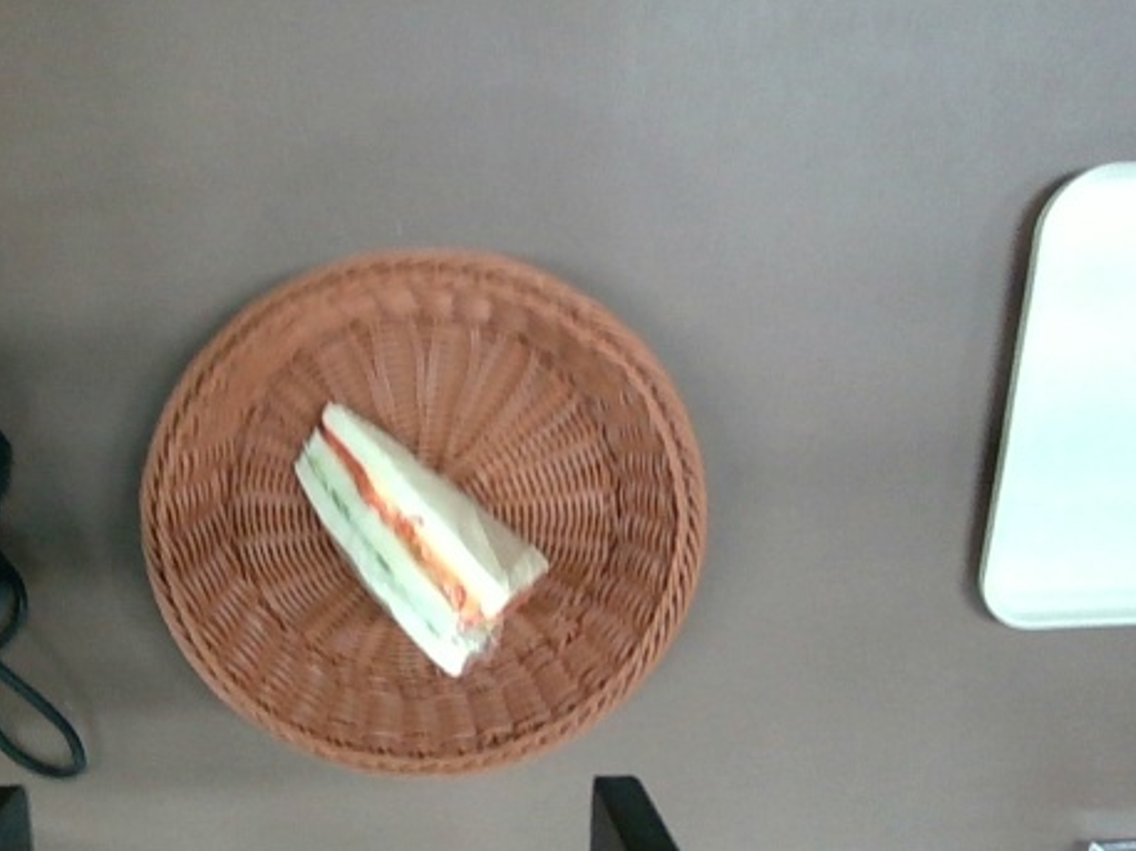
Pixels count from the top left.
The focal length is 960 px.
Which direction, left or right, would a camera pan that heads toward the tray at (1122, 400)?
Right.
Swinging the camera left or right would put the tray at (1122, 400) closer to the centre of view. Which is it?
Right.
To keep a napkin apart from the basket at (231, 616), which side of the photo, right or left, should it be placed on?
Right.
